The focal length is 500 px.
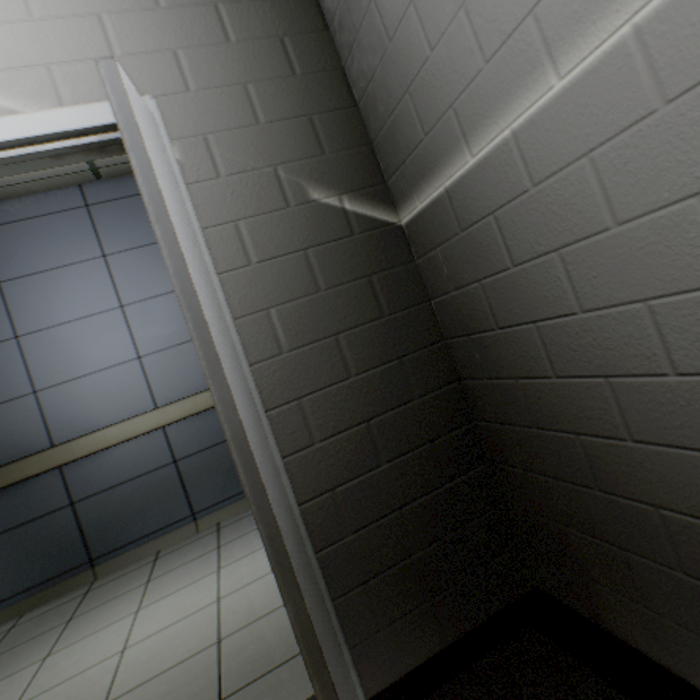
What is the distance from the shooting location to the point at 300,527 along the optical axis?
1780 millimetres

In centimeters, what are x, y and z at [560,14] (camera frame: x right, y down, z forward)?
(43, -68, 91)

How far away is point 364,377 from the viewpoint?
6.19 feet

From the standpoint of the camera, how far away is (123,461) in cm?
470

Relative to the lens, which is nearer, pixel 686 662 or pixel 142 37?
pixel 686 662

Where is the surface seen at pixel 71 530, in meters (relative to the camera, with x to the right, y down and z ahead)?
(-2.24, 1.43, 4.59)

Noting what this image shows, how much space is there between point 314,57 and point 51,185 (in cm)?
363

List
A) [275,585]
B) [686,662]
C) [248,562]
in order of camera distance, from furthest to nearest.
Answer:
[248,562] → [275,585] → [686,662]

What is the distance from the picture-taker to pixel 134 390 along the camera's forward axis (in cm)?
475

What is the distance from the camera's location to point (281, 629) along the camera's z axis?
2.52 meters

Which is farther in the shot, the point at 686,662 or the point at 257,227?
the point at 257,227

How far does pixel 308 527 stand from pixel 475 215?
46.2 inches

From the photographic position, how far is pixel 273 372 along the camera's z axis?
71.2 inches

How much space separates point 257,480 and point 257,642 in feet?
4.86

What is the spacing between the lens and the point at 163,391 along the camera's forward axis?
4.81m

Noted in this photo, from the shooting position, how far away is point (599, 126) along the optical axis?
36.7 inches

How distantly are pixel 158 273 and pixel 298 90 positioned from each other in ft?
11.0

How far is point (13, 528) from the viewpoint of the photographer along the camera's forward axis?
177 inches

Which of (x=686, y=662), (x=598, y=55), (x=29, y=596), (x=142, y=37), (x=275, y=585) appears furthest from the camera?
(x=29, y=596)

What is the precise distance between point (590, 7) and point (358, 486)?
1.57 m

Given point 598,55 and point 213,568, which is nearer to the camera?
point 598,55

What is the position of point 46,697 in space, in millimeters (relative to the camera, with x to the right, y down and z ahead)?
(-1466, 1677, 2871)

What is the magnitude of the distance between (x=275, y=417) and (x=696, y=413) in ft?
4.13
